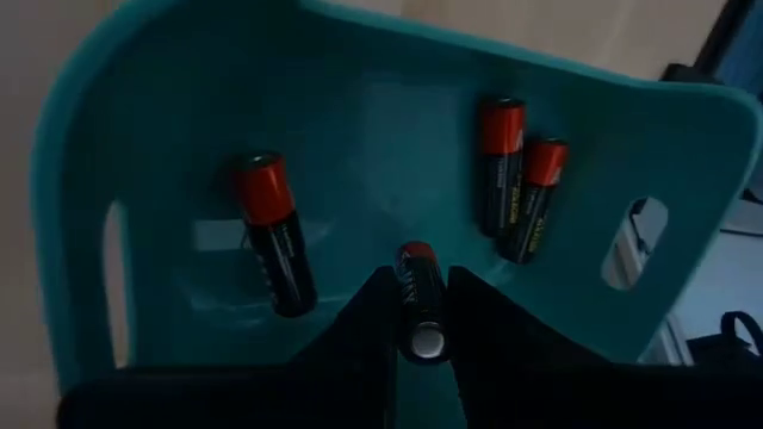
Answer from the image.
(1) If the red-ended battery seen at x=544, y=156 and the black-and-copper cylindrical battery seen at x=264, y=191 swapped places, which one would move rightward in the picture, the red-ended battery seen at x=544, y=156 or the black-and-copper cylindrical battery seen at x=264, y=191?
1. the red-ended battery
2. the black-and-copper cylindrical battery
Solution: 2
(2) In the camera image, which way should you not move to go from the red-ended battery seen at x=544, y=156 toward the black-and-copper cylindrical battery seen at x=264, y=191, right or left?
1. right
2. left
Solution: 1
